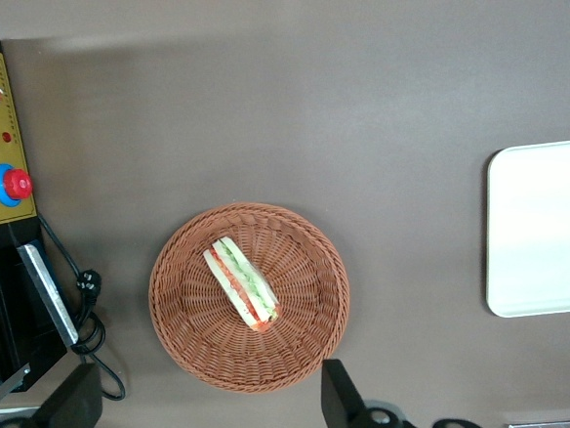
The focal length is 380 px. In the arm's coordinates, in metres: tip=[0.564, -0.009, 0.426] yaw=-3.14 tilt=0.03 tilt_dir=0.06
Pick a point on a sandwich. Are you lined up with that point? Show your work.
Sandwich: at (242, 282)
Going straight down, the gripper lands at: (258, 228)
Offset right in the image ≈ -0.020 m
Offset up in the image ≈ -0.062 m
Image right, in the arm's axes = (cos(yaw), sin(yaw)) = (cos(-3.14), sin(-3.14)) = (-1.000, -0.002)
Image up, in the arm's axes = (-sin(yaw), cos(yaw)) = (0.002, -1.000)
Move = offset right × image right + offset up × image up = -0.020 × (-1.000, -0.002) + (-0.062) × (0.002, -1.000) = (0.020, 0.062) m
Goal = tip + move = (0.564, -0.009) + (0.020, 0.062) = (0.584, 0.053) m
Distance to move = √(0.020² + 0.062²) = 0.065 m
Lined up (within 0.02 m)? 0.065 ≥ 0.02, so no
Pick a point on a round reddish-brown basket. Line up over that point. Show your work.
Round reddish-brown basket: at (302, 321)
Going straight down, the gripper lands at: (258, 228)
Offset right in the image ≈ 0.067 m
Offset up in the image ≈ -0.148 m
Image right, in the arm's axes = (cos(yaw), sin(yaw)) = (cos(-3.14), sin(-3.14)) = (-1.000, -0.002)
Image up, in the arm's axes = (-sin(yaw), cos(yaw)) = (0.002, -1.000)
Move = offset right × image right + offset up × image up = 0.067 × (-1.000, -0.002) + (-0.148) × (0.002, -1.000) = (-0.067, 0.148) m
Goal = tip + move = (0.564, -0.009) + (-0.067, 0.148) = (0.497, 0.139) m
Distance to move = √((-0.067)² + 0.148²) = 0.162 m
Lined up to begin with (within 0.02 m)? 0.162 ≥ 0.02, so no
